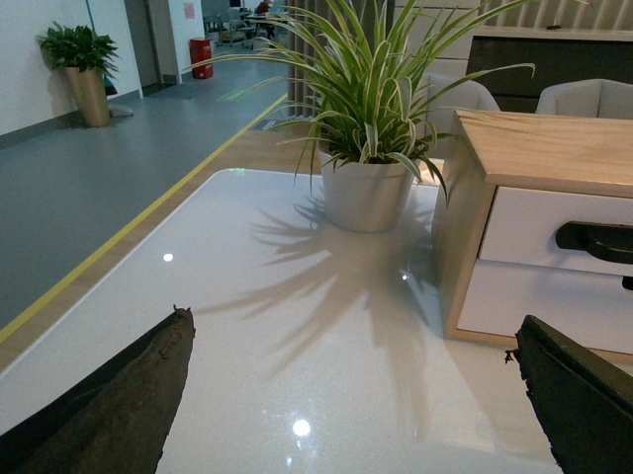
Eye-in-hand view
L/R of the drawer at (526,217) w.r.t. gripper:
Right
the drawer at (526,217) approach depth from fingertips:
25.1 cm
